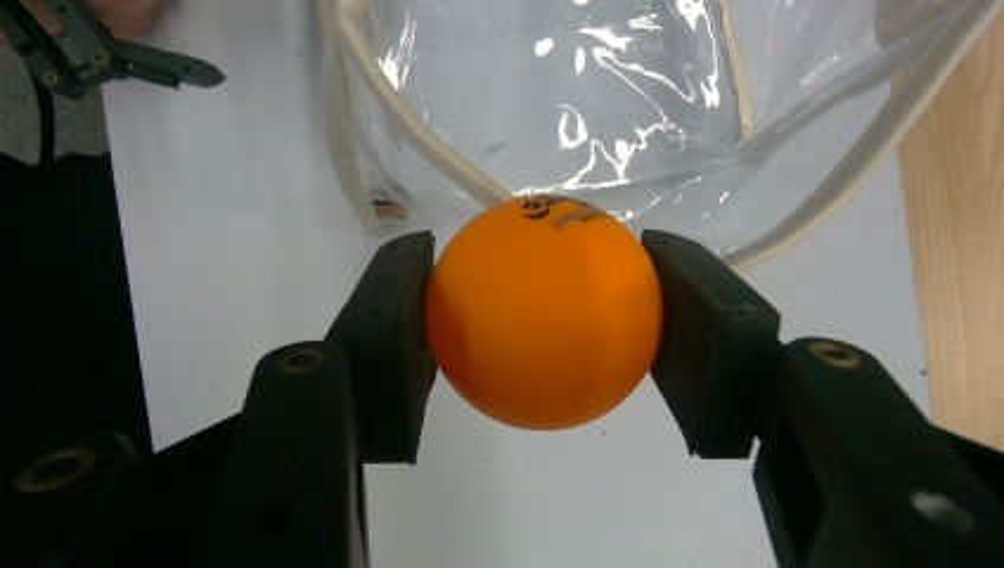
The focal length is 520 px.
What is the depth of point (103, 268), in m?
0.439
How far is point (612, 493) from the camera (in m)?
0.328
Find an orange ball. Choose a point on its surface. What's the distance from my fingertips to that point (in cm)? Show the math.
Where the fingertips would meet: pixel (541, 313), depth ≈ 11.2 cm
Orange ball: pixel (545, 299), depth ≈ 8.6 cm
Forward = object depth - fingertip depth = 8.6 - 11.2 = -2.6 cm
Right of the fingertips ≈ -0.1 cm
Down from the fingertips ≈ -0.4 cm
Straight-line distance = √(forward² + right² + down²) = √((-2.6)² + (-0.1)² + (-0.4)²) = 2.6 cm
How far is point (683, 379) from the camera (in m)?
0.087
